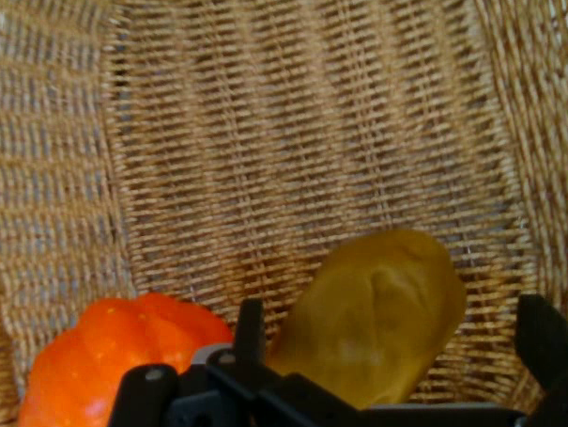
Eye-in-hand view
pixel of the can = not visible
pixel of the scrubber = no scrubber in this image
direct distance the potato seen at (376, 315)–the surface at (406, 154) (centimetres) = 8
depth of the surface at (204, 178) (centimetres) = 26
camera depth of the orange pumpkin seen at (113, 357) (centimetres) = 19
the surface at (95, 169) z distance from camera (centimetres) = 27
